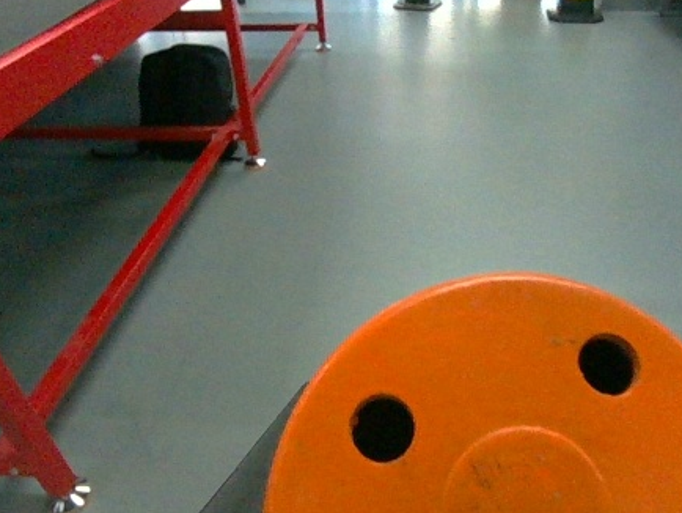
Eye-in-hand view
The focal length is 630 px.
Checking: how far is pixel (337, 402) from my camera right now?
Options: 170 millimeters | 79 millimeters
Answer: 79 millimeters
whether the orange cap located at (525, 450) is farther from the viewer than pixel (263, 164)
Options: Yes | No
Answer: No
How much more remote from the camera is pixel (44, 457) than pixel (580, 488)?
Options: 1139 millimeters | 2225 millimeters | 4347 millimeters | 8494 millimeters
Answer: 1139 millimeters
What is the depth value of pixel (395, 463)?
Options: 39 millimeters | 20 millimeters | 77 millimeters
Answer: 77 millimeters
